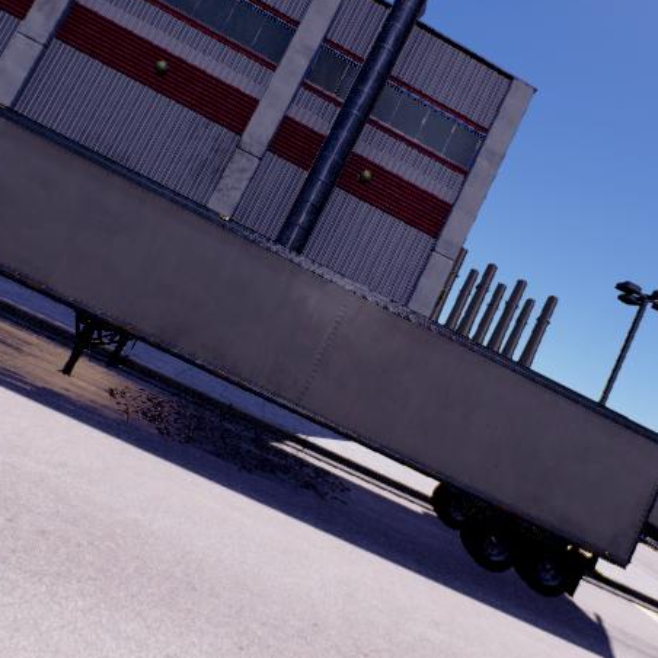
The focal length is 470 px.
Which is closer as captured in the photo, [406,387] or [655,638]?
[406,387]

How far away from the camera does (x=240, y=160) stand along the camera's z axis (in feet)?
53.7

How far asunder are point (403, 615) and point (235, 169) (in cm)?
1457

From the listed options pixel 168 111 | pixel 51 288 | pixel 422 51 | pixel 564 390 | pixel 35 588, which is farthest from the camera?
pixel 422 51

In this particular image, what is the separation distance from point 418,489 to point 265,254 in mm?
7667

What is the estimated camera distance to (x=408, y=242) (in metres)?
17.3

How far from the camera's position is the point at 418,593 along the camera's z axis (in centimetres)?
669

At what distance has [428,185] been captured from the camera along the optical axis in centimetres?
1741

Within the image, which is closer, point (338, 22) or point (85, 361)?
point (85, 361)

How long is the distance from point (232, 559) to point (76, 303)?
593 centimetres

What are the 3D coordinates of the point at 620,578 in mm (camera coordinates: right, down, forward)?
(8797, 7497, 14086)

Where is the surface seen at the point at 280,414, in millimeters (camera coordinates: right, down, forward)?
(-1459, 2547, 14122)

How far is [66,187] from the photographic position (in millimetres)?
8795

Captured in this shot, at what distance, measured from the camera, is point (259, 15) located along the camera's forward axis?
16.8m

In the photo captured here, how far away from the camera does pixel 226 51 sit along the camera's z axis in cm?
1651

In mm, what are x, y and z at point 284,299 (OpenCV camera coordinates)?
(-863, -597, 9126)

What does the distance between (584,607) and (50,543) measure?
423 inches

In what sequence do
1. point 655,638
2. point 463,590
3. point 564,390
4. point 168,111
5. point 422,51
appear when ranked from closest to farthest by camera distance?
point 463,590 → point 564,390 → point 655,638 → point 168,111 → point 422,51

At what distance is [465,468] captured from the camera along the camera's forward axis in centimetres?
940

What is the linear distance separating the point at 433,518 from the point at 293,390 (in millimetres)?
5283

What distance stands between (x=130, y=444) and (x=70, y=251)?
410 cm

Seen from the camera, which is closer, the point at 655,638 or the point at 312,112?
the point at 655,638

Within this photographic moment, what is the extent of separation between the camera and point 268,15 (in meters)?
16.7
